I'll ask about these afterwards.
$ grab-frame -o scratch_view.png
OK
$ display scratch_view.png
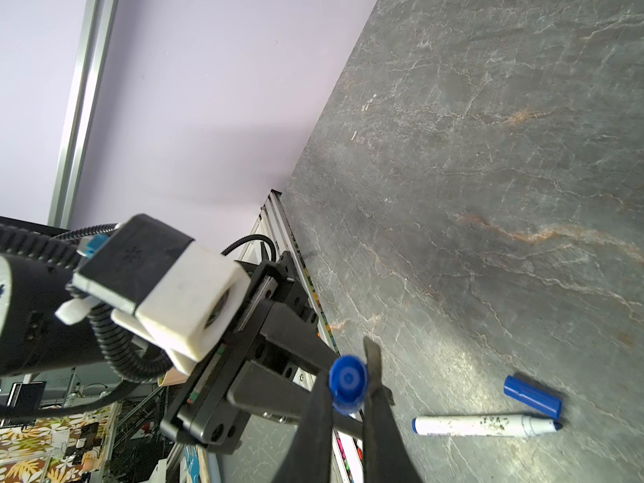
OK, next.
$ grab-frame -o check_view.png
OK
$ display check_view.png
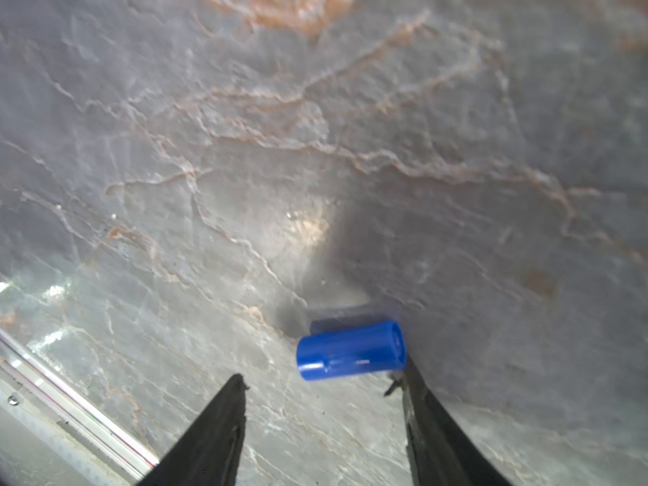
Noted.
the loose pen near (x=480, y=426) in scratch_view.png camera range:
21.1 cm
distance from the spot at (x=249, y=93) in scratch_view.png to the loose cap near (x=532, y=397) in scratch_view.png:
63.3 cm
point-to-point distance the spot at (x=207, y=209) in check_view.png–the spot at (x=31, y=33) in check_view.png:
8.0 cm
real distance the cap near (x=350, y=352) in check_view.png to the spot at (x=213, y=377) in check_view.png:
8.3 cm
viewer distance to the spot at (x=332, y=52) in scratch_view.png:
56.3 cm
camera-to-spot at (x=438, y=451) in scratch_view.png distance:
24.8 cm
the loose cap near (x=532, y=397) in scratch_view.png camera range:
18.8 cm
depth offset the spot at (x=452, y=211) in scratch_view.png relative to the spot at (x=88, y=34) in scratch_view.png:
-15.9 cm
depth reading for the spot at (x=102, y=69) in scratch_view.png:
48.7 cm
